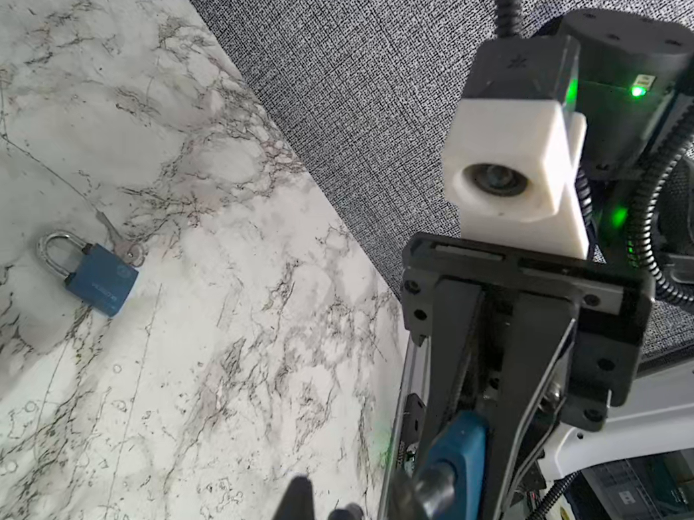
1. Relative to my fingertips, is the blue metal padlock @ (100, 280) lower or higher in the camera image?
higher
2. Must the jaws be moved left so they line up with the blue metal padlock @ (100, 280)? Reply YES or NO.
YES
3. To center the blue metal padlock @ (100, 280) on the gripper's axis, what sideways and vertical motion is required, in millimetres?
left by 161 mm, then down by 64 mm
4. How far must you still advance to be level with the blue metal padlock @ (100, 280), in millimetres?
195 mm
